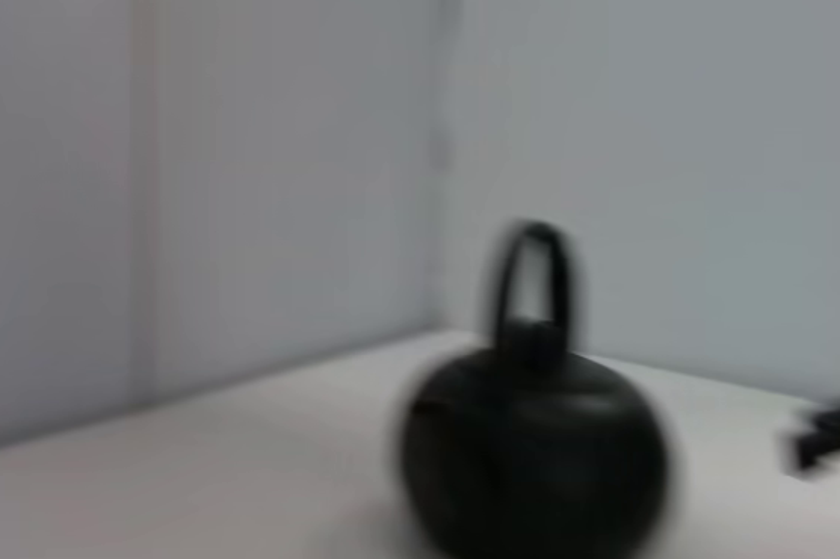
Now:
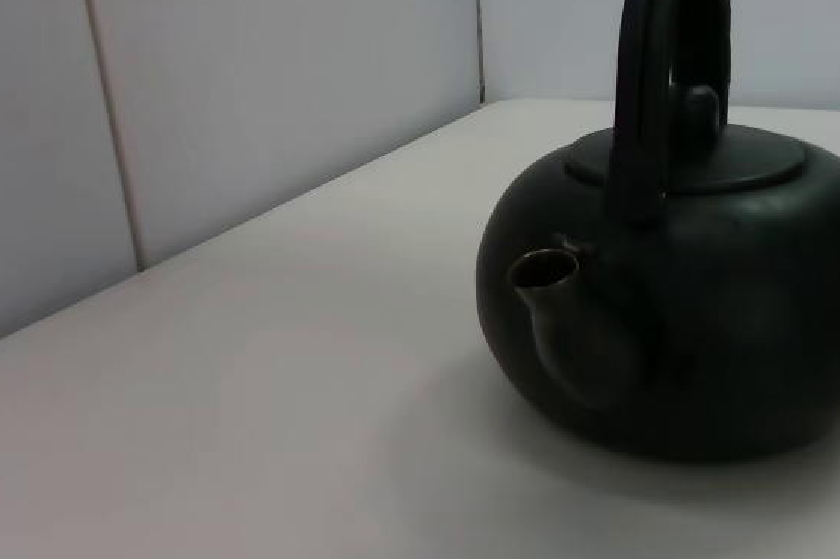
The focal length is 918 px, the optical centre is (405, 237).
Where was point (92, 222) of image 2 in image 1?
[115, 364]
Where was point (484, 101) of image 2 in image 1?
[434, 327]
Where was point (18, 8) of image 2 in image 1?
[105, 200]
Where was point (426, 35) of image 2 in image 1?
[398, 265]
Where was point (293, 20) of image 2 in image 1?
[296, 237]
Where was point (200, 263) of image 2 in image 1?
[188, 411]
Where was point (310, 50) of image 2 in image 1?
[304, 261]
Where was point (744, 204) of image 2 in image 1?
[566, 401]
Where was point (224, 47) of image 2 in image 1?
[240, 249]
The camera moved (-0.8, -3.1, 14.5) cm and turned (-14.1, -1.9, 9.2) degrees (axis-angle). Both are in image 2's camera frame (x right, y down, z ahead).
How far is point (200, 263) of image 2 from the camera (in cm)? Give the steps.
Same point in image 1: (188, 411)
Lens distortion: small
With the camera's turn undone = (188, 411) rotated by (14.1, 1.9, -9.2) degrees = (236, 213)
Shift in y = 213 - 263 = -50 px
Pixels from centre = 213 - 237 = -24 px
Depth = (focal length * move down - pixels from centre * move ahead) / shift = (918 * (-3.1) - (-24) * 14.5) / (-50) = (-2845.8 - (-348)) / (-50) = -2497.8 / (-50) = 50.0 cm
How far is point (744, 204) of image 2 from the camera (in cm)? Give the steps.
Same point in image 1: (566, 401)
Lens distortion: small
With the camera's turn undone = (566, 401) rotated by (14.1, 1.9, -9.2) degrees = (602, 144)
Shift in x = 602 - 744 = -142 px
Pixels from centre = 602 - 405 = 197 px
Depth = (focal length * move right - pixels from centre * move ahead) / shift = (918 * (-0.8) - 197 * 14.5) / (-142) = (-734.4 - 2856.5) / (-142) = -3590.9 / (-142) = 25.3 cm
